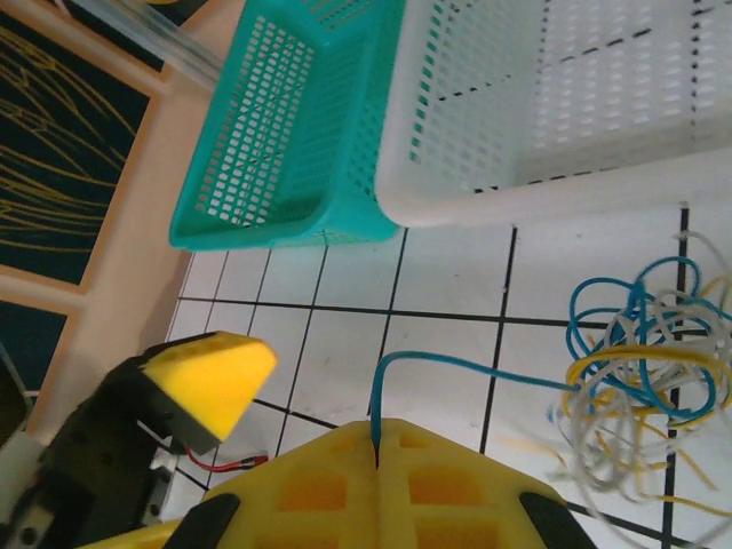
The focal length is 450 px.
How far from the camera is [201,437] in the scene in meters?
0.234

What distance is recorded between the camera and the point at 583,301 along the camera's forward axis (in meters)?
0.269

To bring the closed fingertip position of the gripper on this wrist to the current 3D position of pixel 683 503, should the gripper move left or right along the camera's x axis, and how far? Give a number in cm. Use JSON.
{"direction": "right", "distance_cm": 14.8}

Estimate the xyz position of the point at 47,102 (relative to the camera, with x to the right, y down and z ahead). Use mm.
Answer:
(-430, -239, 604)

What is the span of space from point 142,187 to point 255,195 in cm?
28.1

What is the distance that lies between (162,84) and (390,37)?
52.8 centimetres

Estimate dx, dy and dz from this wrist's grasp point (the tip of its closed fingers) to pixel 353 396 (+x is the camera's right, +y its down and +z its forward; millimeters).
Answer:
(-12, 61, 276)

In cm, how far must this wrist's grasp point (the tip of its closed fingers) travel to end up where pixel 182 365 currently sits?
15.4

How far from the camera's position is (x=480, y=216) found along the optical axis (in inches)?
8.33

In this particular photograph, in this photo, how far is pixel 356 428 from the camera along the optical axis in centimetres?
8.5

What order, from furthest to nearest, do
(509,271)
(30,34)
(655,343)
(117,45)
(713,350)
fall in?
1. (117,45)
2. (30,34)
3. (509,271)
4. (655,343)
5. (713,350)

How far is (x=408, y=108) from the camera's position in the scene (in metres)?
0.277

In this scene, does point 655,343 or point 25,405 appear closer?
point 25,405

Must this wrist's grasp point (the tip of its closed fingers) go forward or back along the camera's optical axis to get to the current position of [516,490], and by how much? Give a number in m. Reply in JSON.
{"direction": "back", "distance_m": 0.030}

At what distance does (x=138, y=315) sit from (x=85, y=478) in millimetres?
557

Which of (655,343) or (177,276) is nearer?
(655,343)

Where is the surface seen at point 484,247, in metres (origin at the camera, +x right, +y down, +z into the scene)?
(0.086, -0.023, 0.329)

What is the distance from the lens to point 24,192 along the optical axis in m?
0.587

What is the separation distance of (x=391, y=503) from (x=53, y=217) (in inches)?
27.79

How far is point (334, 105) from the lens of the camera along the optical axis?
516mm

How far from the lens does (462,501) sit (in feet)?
0.231

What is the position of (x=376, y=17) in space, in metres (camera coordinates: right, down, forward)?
(0.008, -0.190, 0.325)

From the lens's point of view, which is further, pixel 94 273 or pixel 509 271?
pixel 94 273

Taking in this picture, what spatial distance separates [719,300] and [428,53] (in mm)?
220

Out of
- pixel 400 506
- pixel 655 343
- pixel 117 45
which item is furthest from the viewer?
pixel 117 45

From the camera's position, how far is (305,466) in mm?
72

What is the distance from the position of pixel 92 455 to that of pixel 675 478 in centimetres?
26.7
